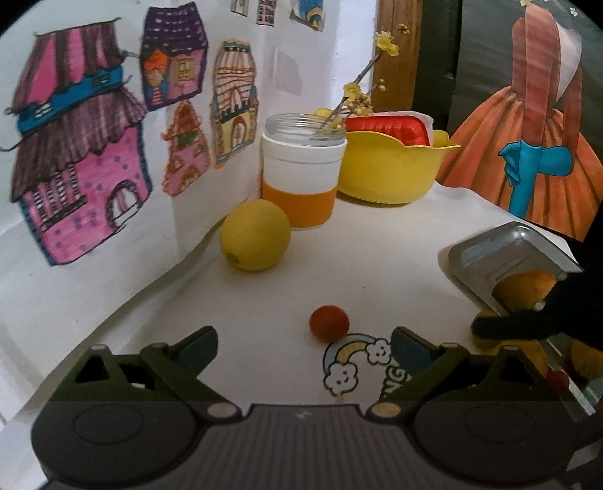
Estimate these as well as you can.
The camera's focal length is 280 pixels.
Smaller in real life: the small red tomato @ [329, 323] or the yellow lemon @ [255, 236]?
=> small red tomato
hey, quick one: which side does the yellow bowl @ [392, 170] need to scoot toward to be centred horizontally in the picture?
=> left
Relative to the camera, is the small red tomato @ [329, 323] closer or farther than the yellow bowl @ [392, 170]?
=> closer
When the small red tomato @ [329, 323] is moved to the yellow bowl @ [392, 170], is the motion up or down in the image?
=> up
Moving the small red tomato @ [329, 323] toward the yellow lemon @ [255, 236]: up or down, as seen in the picture?
=> up
